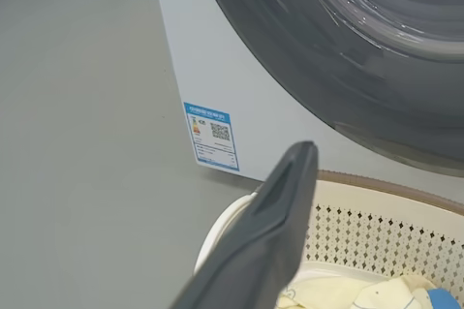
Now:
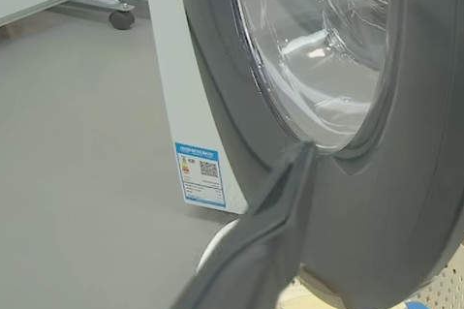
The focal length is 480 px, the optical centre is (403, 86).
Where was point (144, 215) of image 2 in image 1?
[155, 174]
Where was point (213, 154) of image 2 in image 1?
[224, 116]
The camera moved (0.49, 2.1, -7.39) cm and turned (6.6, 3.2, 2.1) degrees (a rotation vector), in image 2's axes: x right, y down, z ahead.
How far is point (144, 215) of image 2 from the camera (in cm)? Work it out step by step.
Same point in image 1: (155, 174)
Lens distortion: small
Without the rotation = (155, 174) rotated by (-6.6, -3.2, -2.1) degrees = (116, 247)
Parallax in y = 247 - 215 = 32 px
Pixels from centre = 247 - 86 = 161 px
Depth = (focal length * move down - pixels from centre * move ahead) / parallax = (480 * 2.1 - 161 * (-7.39)) / 32 = (1008 - (-1189.79)) / 32 = 2197.79 / 32 = 68.7 cm
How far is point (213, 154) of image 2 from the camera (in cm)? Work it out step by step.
Same point in image 1: (224, 116)
Lens distortion: small
Without the rotation = (224, 116) rotated by (-6.6, -3.2, -2.1) degrees = (192, 181)
Parallax in y = 181 - 154 = 27 px
Pixels from centre = 181 - 86 = 95 px
Depth = (focal length * move down - pixels from centre * move ahead) / parallax = (480 * 2.1 - 95 * (-7.39)) / 27 = (1008 - (-702.05)) / 27 = 1710.05 / 27 = 63.3 cm
